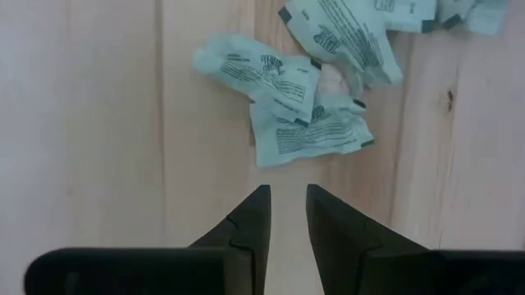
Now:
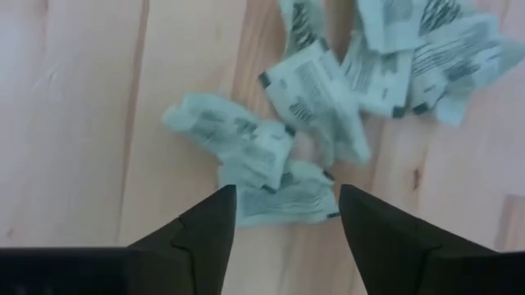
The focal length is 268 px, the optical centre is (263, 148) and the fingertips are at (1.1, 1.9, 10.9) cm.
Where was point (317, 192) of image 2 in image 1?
[349, 121]
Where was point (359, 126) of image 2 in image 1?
[388, 46]
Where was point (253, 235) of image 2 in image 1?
[291, 170]
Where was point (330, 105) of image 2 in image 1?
[356, 28]
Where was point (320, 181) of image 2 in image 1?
[351, 110]
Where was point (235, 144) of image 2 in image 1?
[264, 81]
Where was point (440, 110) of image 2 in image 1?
[473, 20]
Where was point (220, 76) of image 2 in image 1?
[240, 16]
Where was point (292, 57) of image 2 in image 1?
out of view
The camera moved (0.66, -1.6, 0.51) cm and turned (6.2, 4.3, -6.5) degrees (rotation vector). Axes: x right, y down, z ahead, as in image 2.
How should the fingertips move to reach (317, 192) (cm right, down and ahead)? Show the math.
Match in image 1: (349, 121)
Lens distortion: small
With the camera's turn undone = (349, 121) rotated by (-6.2, -4.3, 6.5) degrees = (328, 159)
Shift in y = 159 − 192 = -33 px
Pixels from centre = 159 − 148 = 11 px
Depth = (focal length × move down − pixels from centre × move ahead) ÷ shift = (268 × (-1.6) − 11 × 0.51) ÷ (-33) = (-428.8 − 5.61) ÷ (-33) = -434.41 ÷ (-33) = 13.2 cm
Right of the camera = (x − centre x) × depth ÷ focal length = (317 − 263) × 13.2 ÷ 268 = 2.7 cm
Down from the camera = (y − centre y) × depth ÷ focal length = (192 − 148) × 13.2 ÷ 268 = 2.2 cm
Offset = (right, down, depth) − fingertips = (2.7, 2.2, 13.2) − (1.1, 1.9, 10.9) = (1.6, 0.3, 2.3) cm
Between the fingers? no
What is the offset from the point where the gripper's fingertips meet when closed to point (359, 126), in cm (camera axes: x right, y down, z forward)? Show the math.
Match in image 1: (388, 46)
Lens distortion: small
With the camera's turn undone = (388, 46) rotated by (-6.2, -4.3, 6.5) degrees = (369, 93)
Shift in y = 93 − 126 = -33 px
Pixels from centre = 93 − 148 = -55 px
Depth = (focal length × move down − pixels from centre × move ahead) ÷ shift = (268 × (-1.6) − (-55) × 0.51) ÷ (-33) = (-428.8 − (-28.05)) ÷ (-33) = -400.75 ÷ (-33) = 12.1 cm
Right of the camera = (x − centre x) × depth ÷ focal length = (359 − 263) × 12.1 ÷ 268 = 4.3 cm
Down from the camera = (y − centre y) × depth ÷ focal length = (126 − 148) × 12.1 ÷ 268 = -1.0 cm
Offset = (right, down, depth) − fingertips = (4.3, -1.0, 12.1) − (1.1, 1.9, 10.9) = (3.2, -2.9, 1.2) cm
Between the fingers? no
